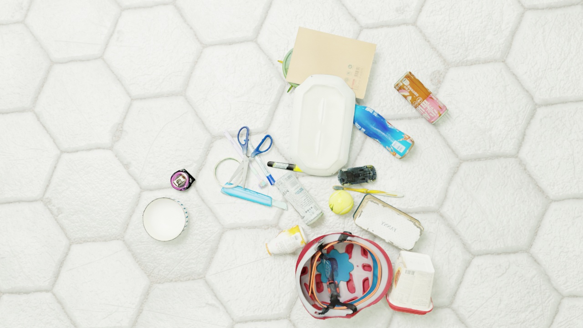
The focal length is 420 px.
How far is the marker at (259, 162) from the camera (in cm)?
113.8
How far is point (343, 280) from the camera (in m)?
0.991
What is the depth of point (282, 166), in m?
1.127
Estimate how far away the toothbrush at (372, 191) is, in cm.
111.9
